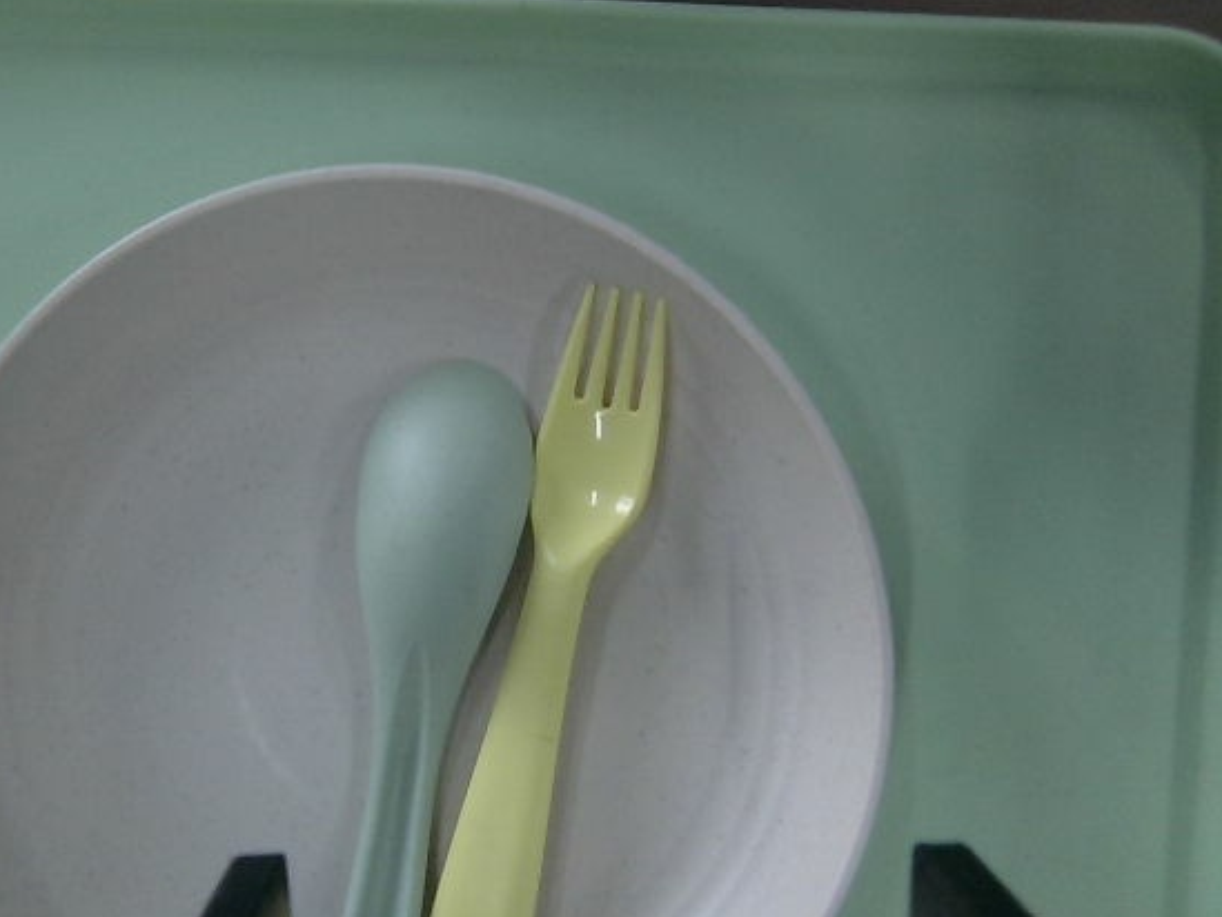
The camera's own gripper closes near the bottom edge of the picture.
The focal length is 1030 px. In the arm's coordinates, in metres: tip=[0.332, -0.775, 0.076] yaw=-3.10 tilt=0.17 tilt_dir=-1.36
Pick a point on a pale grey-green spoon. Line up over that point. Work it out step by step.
Pale grey-green spoon: pixel (437, 546)
Where the gripper would land: (583, 782)
Gap right in the image ≈ -0.030 m
Gap up in the image ≈ 0.052 m
Image right, in the arm's axes = (cos(yaw), sin(yaw)) = (cos(-3.10), sin(-3.10)) = (-0.999, -0.042)
Image up, in the arm's axes = (-sin(yaw), cos(yaw)) = (0.042, -0.999)
Move = gap right * image right + gap up * image up = -0.030 * (-0.999, -0.042) + 0.052 * (0.042, -0.999) = (0.032, -0.051) m
Target = tip + move = (0.332, -0.775) + (0.032, -0.051) = (0.364, -0.826) m
Distance to move = sqrt(0.032^2 + (-0.051)^2) = 0.060 m
Lined up before the move (within 0.02 m)? 0.060 >= 0.02, so no
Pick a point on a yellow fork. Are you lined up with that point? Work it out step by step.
Yellow fork: pixel (546, 697)
Where the gripper would land: (583, 782)
Gap right in the image ≈ -0.008 m
Gap up in the image ≈ 0.020 m
Image right, in the arm's axes = (cos(yaw), sin(yaw)) = (cos(-3.10), sin(-3.10)) = (-0.999, -0.042)
Image up, in the arm's axes = (-sin(yaw), cos(yaw)) = (0.042, -0.999)
Move = gap right * image right + gap up * image up = -0.008 * (-0.999, -0.042) + 0.020 * (0.042, -0.999) = (0.009, -0.020) m
Target = tip + move = (0.332, -0.775) + (0.009, -0.020) = (0.341, -0.795) m
Distance to move = sqrt(0.009^2 + (-0.020)^2) = 0.022 m
Lined up (within 0.02 m)? 0.022 >= 0.02, so no
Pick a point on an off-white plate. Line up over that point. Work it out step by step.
Off-white plate: pixel (90, 630)
Where the gripper would land: (583, 782)
Gap right in the image ≈ -0.110 m
Gap up in the image ≈ 0.036 m
Image right, in the arm's axes = (cos(yaw), sin(yaw)) = (cos(-3.10), sin(-3.10)) = (-0.999, -0.042)
Image up, in the arm's axes = (-sin(yaw), cos(yaw)) = (0.042, -0.999)
Move = gap right * image right + gap up * image up = -0.110 * (-0.999, -0.042) + 0.036 * (0.042, -0.999) = (0.111, -0.031) m
Target = tip + move = (0.332, -0.775) + (0.111, -0.031) = (0.443, -0.806) m
Distance to move = sqrt(0.111^2 + (-0.031)^2) = 0.115 m
Lined up before the move (within 0.02 m)? 0.115 >= 0.02, so no
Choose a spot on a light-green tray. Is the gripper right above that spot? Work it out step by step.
Light-green tray: pixel (1045, 257)
Where the gripper would land: (583, 782)
Gap right in the image ≈ 0.103 m
Gap up in the image ≈ 0.114 m
Image right, in the arm's axes = (cos(yaw), sin(yaw)) = (cos(-3.10), sin(-3.10)) = (-0.999, -0.042)
Image up, in the arm's axes = (-sin(yaw), cos(yaw)) = (0.042, -0.999)
Move = gap right * image right + gap up * image up = 0.103 * (-0.999, -0.042) + 0.114 * (0.042, -0.999) = (-0.098, -0.118) m
Target = tip + move = (0.332, -0.775) + (-0.098, -0.118) = (0.234, -0.893) m
Distance to move = sqrt((-0.098)^2 + (-0.118)^2) = 0.153 m
Lined up (within 0.02 m)? 0.153 >= 0.02, so no
